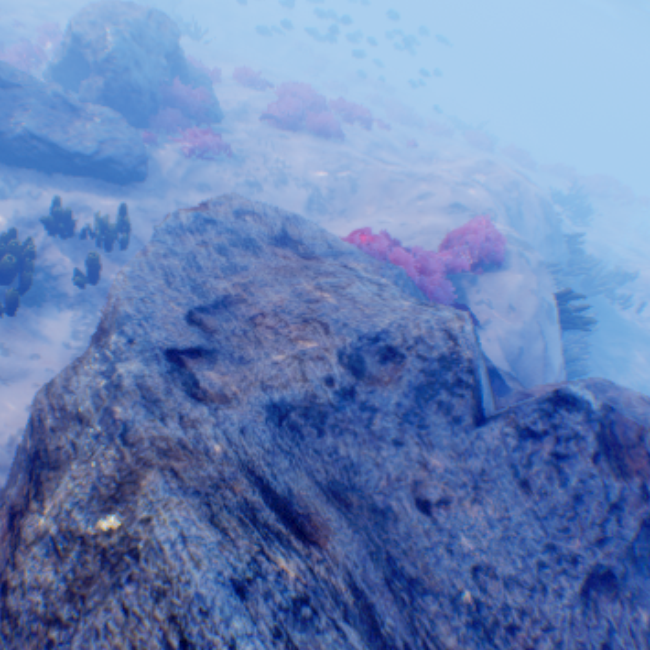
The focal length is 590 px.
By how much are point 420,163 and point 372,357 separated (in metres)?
15.7

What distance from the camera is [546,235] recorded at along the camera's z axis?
62.0ft

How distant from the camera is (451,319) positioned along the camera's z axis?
5.90 meters

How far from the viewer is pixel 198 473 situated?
12.9ft

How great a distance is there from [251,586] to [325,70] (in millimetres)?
42546

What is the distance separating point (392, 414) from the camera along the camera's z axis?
530 cm

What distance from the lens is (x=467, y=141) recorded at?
3357cm

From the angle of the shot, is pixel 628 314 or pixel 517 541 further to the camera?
pixel 628 314

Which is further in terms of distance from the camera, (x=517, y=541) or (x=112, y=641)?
(x=517, y=541)

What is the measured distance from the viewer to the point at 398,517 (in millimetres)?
4781

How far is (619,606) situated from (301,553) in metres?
2.98

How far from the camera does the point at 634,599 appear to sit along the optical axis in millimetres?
5176

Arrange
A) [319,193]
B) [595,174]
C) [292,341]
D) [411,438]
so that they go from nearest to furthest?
1. [411,438]
2. [292,341]
3. [319,193]
4. [595,174]

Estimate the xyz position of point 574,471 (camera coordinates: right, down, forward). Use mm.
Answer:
(2094, 1252, 5348)

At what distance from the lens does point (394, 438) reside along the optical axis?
204 inches

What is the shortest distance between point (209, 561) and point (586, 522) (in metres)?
3.52

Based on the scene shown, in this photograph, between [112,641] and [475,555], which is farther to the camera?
[475,555]

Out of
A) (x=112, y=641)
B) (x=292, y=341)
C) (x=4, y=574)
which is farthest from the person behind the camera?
(x=292, y=341)

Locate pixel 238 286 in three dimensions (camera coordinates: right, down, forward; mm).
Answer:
(-989, -433, 6414)

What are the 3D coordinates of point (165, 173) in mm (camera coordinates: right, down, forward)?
(-3795, -3575, 13319)

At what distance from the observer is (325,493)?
4.56 m

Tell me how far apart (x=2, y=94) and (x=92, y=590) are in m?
11.5

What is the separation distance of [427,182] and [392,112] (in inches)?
746
